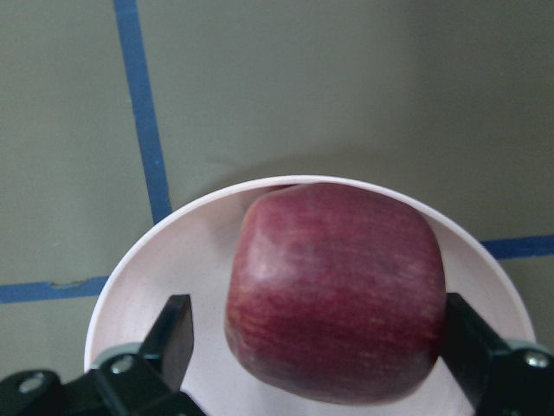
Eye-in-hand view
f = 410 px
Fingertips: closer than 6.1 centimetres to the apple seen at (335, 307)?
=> Yes.
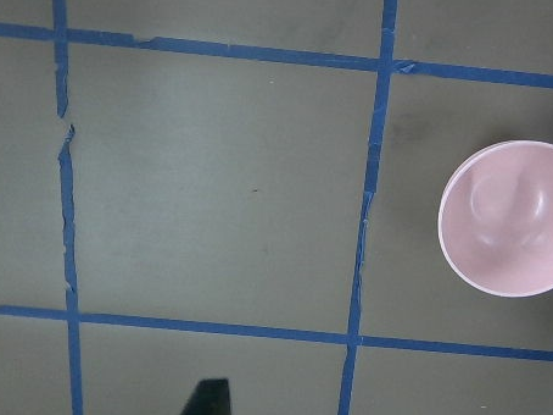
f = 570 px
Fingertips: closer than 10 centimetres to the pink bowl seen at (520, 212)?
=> No.
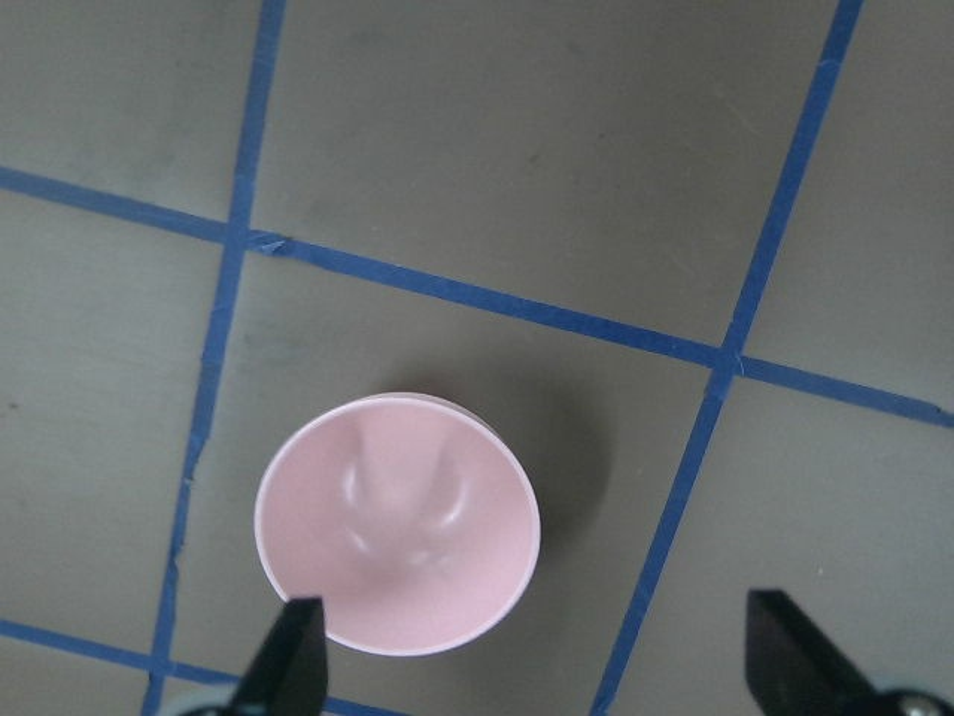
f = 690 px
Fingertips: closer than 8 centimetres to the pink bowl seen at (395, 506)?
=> No.
